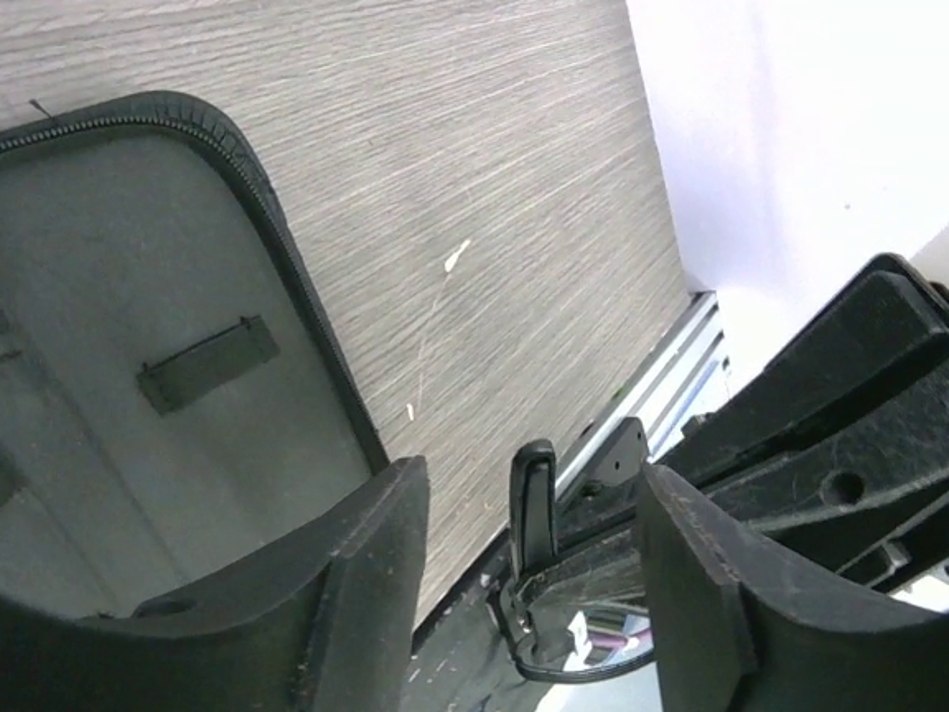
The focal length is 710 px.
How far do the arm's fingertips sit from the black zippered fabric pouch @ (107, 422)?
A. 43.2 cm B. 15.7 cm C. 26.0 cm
B. 15.7 cm
